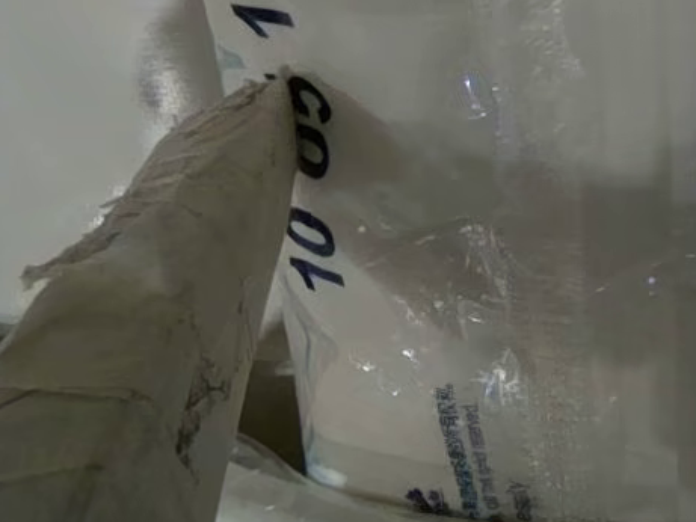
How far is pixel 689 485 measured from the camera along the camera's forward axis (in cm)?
12.3

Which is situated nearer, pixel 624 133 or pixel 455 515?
pixel 624 133

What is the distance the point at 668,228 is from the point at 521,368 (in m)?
0.028

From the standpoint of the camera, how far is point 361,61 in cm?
10.8

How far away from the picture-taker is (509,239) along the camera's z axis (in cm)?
11.2

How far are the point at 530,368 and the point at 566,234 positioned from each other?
21 mm

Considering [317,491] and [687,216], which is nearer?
[687,216]

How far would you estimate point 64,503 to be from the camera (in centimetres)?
7.2

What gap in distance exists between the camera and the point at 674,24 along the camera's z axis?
91mm

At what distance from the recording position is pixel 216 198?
3.92 inches

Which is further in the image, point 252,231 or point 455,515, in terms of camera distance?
point 455,515

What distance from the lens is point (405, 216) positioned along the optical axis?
0.387ft

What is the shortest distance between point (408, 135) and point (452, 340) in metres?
0.028

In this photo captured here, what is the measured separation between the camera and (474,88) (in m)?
0.103

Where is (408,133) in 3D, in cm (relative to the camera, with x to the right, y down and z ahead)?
(0.7, -1.4, 11.1)

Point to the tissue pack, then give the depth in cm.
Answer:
(603, 121), 9.9 cm

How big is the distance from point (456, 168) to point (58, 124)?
87 mm

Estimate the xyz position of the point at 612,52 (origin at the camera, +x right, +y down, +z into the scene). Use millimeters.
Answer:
(26, -21, 94)
